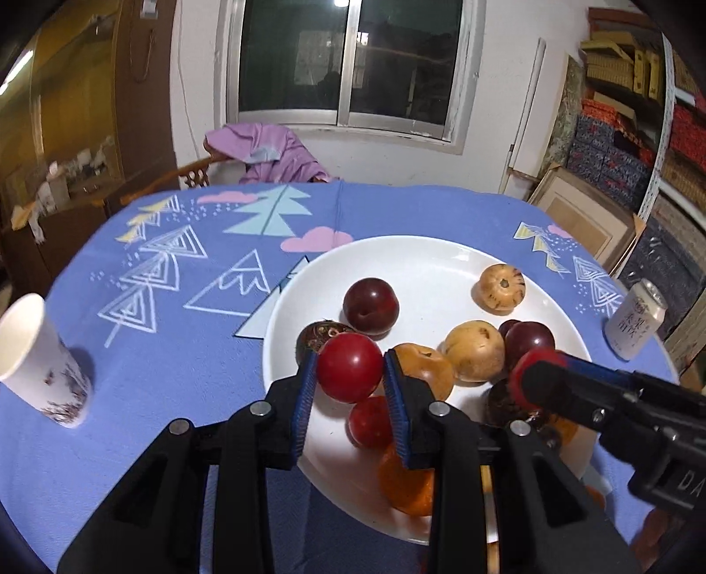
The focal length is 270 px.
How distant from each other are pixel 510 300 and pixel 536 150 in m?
1.435

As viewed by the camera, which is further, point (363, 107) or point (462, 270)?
point (363, 107)

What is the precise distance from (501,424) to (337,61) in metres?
1.394

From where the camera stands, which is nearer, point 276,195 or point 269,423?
point 269,423

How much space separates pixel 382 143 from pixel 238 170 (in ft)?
2.172

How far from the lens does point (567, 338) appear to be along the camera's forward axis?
18.5cm

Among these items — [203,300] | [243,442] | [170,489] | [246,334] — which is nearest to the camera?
[170,489]

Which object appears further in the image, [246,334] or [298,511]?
[246,334]

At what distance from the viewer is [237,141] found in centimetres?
80.0

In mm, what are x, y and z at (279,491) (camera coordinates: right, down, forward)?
(-38, 111, 117)

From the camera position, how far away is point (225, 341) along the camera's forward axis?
7.51 inches

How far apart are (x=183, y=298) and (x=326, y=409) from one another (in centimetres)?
16.8

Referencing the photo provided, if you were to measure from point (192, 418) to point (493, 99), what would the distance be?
151.1cm

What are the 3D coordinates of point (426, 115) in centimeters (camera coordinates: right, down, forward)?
(39.2, -88.6, 112.1)

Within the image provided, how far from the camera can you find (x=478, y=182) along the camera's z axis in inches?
48.74

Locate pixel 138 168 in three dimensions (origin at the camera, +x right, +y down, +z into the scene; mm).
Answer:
(-813, -474, 735)

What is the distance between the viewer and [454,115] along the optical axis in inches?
42.93

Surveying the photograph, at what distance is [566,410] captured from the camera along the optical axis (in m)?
0.069

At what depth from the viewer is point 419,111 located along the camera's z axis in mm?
1109

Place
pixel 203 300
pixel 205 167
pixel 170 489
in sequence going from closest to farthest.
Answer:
pixel 170 489 < pixel 203 300 < pixel 205 167

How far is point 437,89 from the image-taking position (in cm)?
102.3

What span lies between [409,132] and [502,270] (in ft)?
4.049

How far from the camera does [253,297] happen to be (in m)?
0.227
